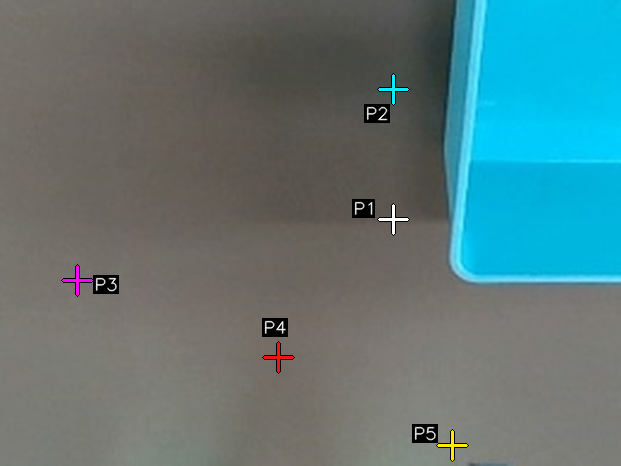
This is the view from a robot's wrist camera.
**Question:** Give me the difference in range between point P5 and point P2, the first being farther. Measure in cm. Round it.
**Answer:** 15

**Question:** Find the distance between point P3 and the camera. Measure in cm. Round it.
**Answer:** 57

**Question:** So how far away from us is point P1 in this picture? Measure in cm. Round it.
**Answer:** 55

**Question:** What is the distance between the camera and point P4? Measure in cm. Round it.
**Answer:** 61

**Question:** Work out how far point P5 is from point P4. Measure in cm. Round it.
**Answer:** 14

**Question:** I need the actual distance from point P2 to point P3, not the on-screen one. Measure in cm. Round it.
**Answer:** 23

